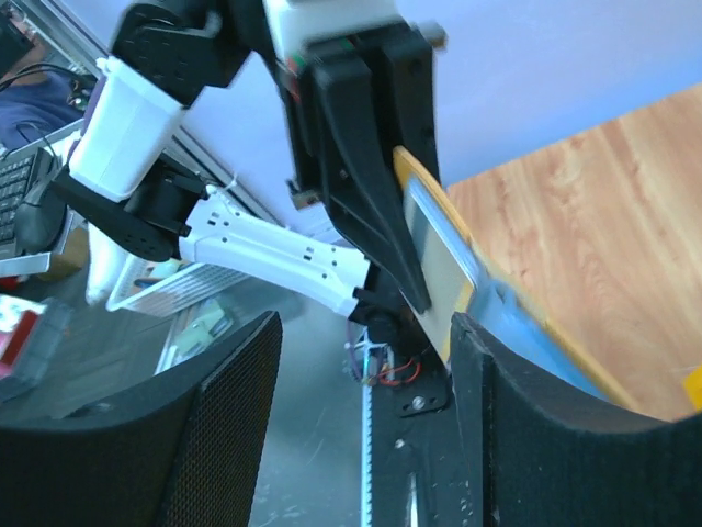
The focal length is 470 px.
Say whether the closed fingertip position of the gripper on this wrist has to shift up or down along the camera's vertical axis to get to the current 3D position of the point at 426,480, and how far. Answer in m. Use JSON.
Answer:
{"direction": "down", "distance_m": 0.214}

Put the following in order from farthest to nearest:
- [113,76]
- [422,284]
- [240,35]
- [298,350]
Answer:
[298,350] → [113,76] → [240,35] → [422,284]

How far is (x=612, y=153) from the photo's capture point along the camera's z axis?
615 mm

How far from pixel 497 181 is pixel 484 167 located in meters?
0.071

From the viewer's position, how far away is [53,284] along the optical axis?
13.070 feet

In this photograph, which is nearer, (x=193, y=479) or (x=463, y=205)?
(x=193, y=479)

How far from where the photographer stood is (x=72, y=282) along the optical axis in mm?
3808

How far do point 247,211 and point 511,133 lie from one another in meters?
0.457

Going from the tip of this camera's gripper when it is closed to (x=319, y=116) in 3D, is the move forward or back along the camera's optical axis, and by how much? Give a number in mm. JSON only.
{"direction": "forward", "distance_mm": 62}

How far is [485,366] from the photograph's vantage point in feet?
0.323

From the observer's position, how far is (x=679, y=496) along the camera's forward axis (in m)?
0.038

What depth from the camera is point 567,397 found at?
0.259 feet

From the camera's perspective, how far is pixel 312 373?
2.262ft

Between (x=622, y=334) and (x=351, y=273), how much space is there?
29.3cm

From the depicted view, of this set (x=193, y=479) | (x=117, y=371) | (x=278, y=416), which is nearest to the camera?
(x=193, y=479)

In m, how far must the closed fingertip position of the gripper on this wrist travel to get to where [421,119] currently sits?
0.112

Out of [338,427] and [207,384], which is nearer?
[207,384]

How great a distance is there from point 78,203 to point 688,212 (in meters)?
0.639

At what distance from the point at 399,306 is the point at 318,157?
0.295m

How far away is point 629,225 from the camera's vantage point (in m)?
0.540

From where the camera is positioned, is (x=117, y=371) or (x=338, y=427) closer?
(x=338, y=427)

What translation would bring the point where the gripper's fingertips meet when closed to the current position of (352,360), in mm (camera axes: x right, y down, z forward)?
(-1, 116, 510)

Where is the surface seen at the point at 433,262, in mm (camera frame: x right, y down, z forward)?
(38, 0, 212)

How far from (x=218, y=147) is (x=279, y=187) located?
0.117 m

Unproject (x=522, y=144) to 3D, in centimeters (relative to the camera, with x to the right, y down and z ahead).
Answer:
(27.4, -19.0, 73.1)

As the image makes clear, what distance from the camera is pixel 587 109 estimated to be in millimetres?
674

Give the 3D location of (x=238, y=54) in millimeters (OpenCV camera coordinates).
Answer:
(-69, -129, 294)
